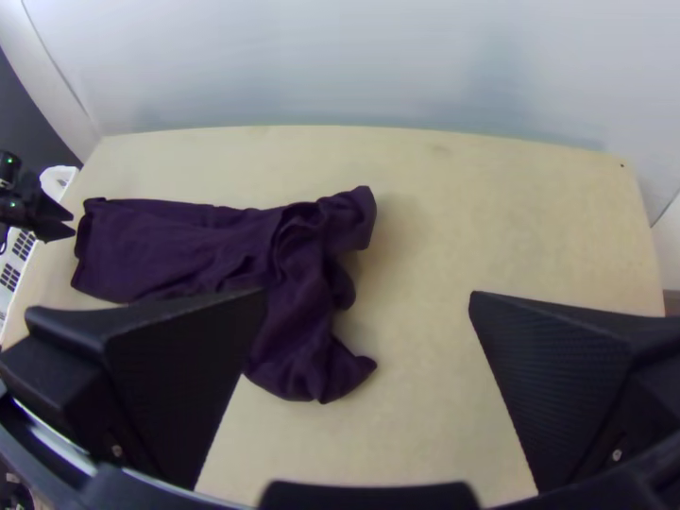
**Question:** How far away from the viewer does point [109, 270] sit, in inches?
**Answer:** Roughly 16.9 inches.

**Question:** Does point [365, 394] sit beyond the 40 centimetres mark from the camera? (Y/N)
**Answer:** N

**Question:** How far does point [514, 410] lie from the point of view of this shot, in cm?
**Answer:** About 7.6 centimetres.

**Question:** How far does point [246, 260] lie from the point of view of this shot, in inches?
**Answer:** Maybe 12.8 inches.

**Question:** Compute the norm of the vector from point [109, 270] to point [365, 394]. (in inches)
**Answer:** I'd say 17.0 inches.

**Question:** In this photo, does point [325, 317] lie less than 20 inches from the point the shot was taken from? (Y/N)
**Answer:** Y

